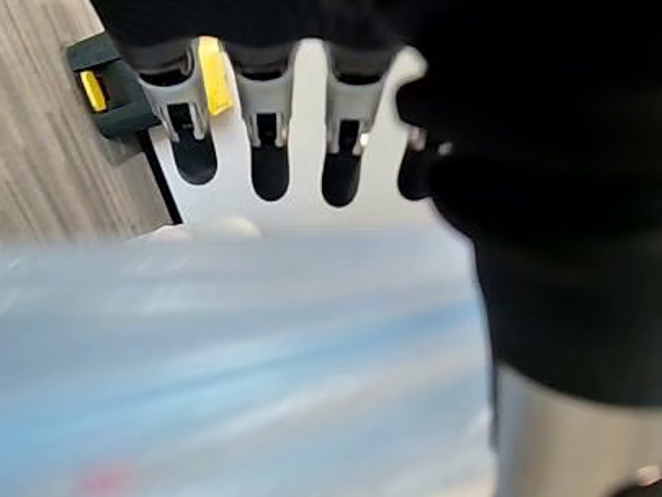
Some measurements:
> The point at (72, 156) and the point at (406, 85): which one is nearer to the camera?
The point at (406, 85).
> Find the distance between the point at (17, 419) and the point at (577, 417).
Around 0.180 m.
> Compute the depth difference, the point at (71, 120) minus the point at (577, 417).
Around 1.302 m.
> Say the depth of the point at (378, 38).
Around 0.085 m.
> Which of the point at (602, 414) and the point at (17, 419) is the camera farther from?
The point at (17, 419).
> Let me check the distance from the point at (406, 85) to the point at (378, 38).
Around 0.021 m.
